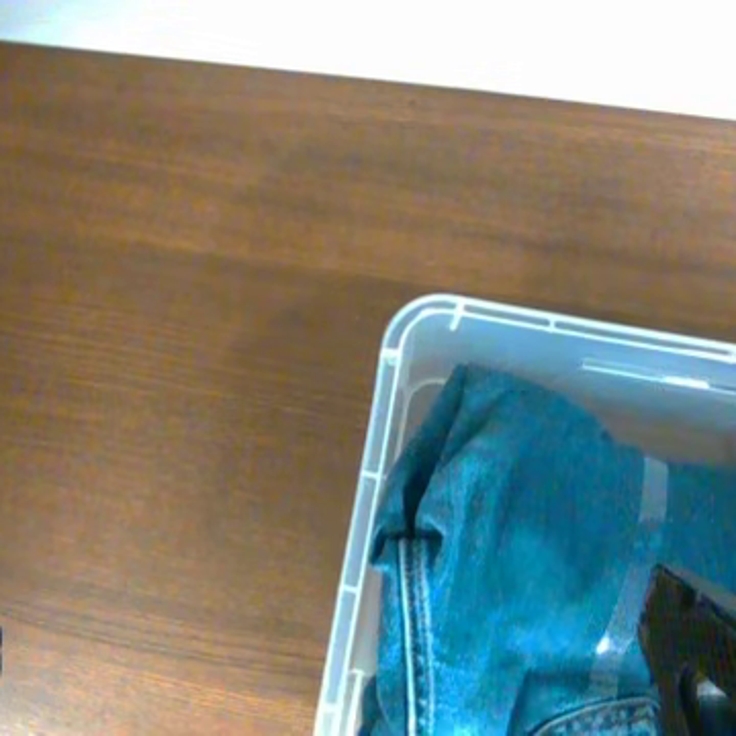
sideways move to the blue garment near (534, 514) (centimeters; use signs: + is right) ... 10.3
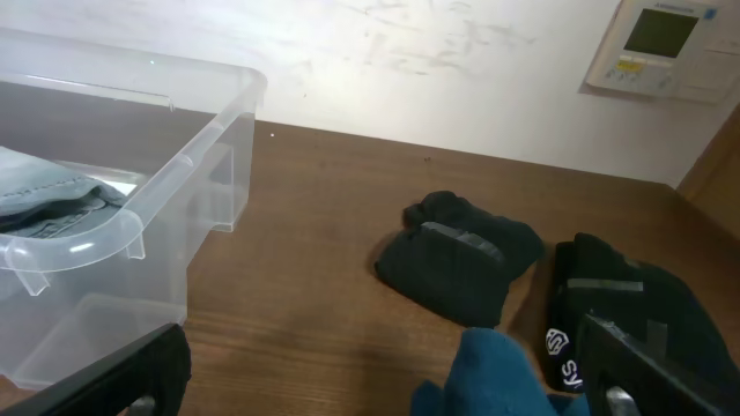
sideways move to the blue garment near (491, 386) (centimeters; positive means right) ... 5.2
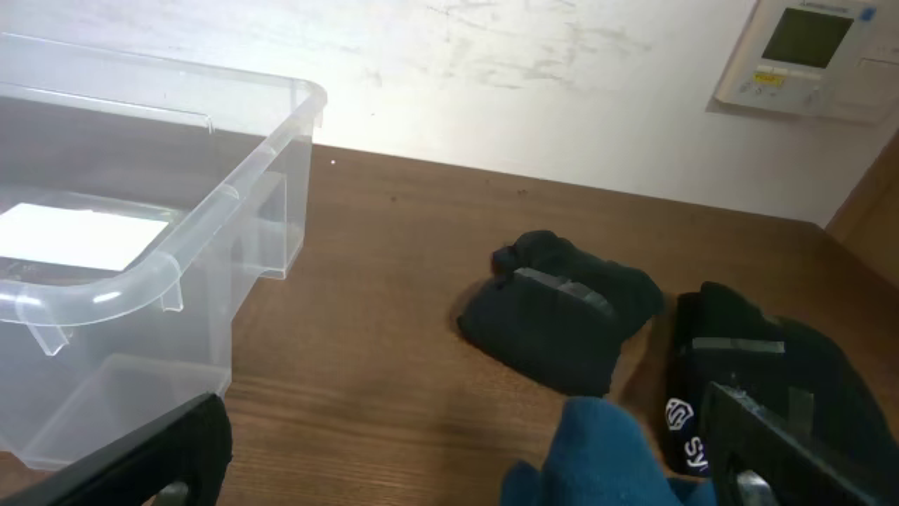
sideways move to the blue garment near (600, 465) (centimeters; use signs: + is right) ... 5.5
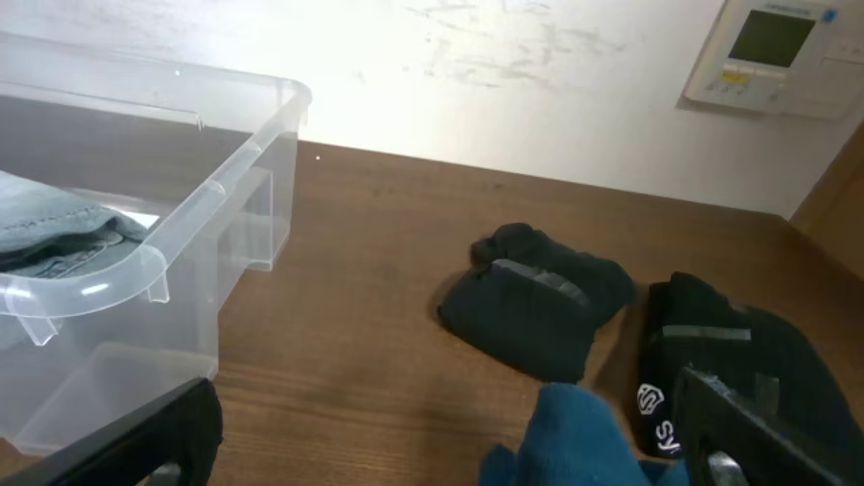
sideways move to the blue garment near (574, 451) (centimeters; count right as positive) ... 5.2
